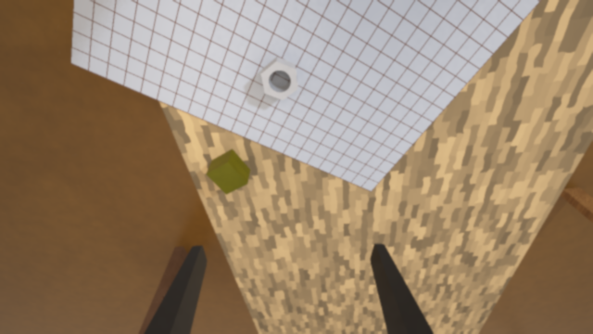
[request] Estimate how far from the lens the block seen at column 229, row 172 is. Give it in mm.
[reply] Roughly 366 millimeters.
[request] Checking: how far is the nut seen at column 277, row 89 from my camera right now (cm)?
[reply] Around 32.1 centimeters.
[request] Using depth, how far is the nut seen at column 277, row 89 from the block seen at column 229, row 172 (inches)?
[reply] Around 5.0 inches.
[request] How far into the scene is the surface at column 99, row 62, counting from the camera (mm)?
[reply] It's roughly 313 millimeters from the lens.
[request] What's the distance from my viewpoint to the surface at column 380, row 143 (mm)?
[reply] 380 millimeters from the camera.
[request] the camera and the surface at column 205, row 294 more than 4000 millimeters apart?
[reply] No.
